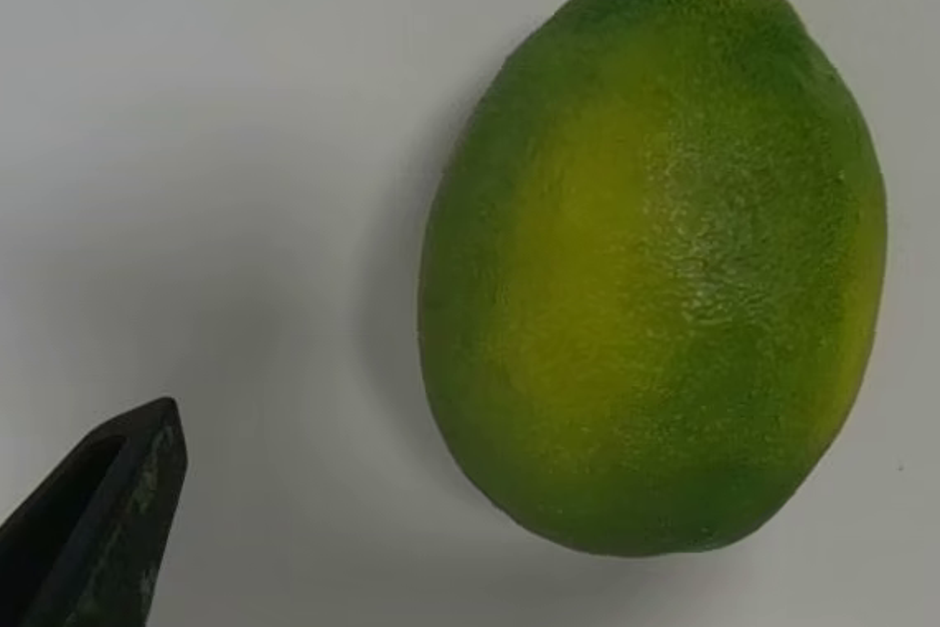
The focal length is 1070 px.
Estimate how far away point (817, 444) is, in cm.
14.7
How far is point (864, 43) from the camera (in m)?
0.167
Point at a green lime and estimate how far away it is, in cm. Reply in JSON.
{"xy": [653, 251], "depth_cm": 12.9}
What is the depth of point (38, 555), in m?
0.095
